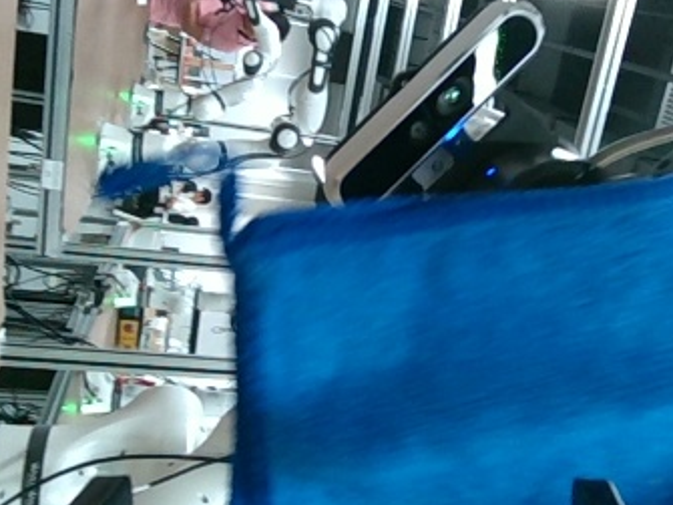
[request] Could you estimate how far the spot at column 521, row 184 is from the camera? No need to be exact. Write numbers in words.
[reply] Eleven inches
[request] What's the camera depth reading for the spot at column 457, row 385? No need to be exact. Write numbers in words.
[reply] Seven inches
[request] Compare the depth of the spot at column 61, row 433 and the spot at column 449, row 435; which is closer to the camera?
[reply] The spot at column 449, row 435
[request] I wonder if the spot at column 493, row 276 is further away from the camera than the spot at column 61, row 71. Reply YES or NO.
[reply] NO
